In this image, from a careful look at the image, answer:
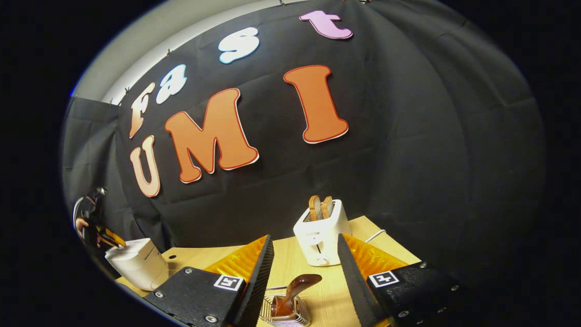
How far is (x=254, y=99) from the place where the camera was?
524 millimetres

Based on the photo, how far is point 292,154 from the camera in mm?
552

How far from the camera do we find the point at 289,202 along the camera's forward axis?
0.583 m

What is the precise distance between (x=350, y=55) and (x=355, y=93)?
19.7 centimetres

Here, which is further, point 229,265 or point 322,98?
point 322,98

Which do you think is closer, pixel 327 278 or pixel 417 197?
pixel 327 278

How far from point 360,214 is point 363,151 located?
0.957 ft

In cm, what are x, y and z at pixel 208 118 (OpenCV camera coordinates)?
(-30.1, -18.6, 53.1)

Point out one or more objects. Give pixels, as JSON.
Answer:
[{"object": "chopstick holder", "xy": [286, 311]}]

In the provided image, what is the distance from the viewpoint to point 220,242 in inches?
24.83

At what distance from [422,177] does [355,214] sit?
0.308 metres

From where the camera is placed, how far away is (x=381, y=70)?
1.536 ft

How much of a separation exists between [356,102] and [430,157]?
34.6cm

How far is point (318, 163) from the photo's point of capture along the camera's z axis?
1.822ft

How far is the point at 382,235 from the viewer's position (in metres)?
0.436

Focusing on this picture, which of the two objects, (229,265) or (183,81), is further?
(183,81)

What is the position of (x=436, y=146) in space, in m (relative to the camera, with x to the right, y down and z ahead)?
(0.479, -0.065, 0.385)

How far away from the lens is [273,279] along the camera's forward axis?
1.203 ft
